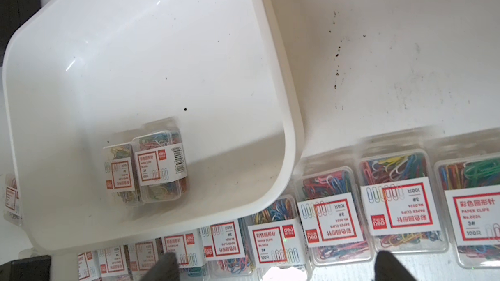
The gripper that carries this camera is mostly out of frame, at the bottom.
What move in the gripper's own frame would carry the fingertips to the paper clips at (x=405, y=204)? 9.6 centimetres right / 5.8 centimetres down / 9.1 centimetres forward
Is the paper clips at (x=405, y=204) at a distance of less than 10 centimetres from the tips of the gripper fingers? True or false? False
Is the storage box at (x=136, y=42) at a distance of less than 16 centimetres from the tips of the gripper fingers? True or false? False
